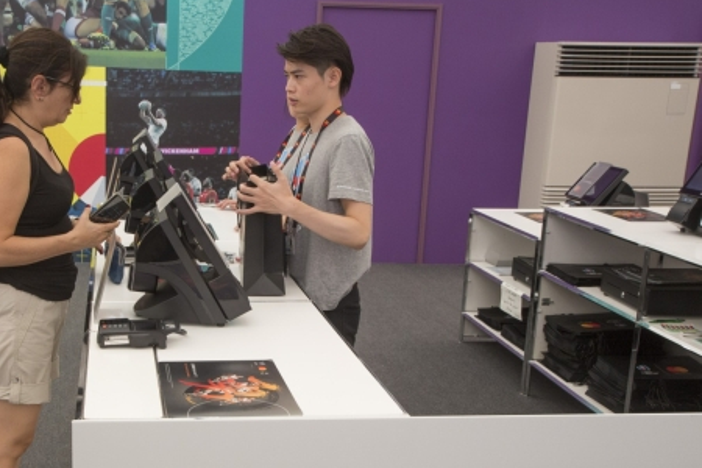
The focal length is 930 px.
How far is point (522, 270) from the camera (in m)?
4.578
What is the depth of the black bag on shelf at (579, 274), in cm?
399.8
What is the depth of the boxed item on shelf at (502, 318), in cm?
489.5
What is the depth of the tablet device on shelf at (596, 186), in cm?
446.9
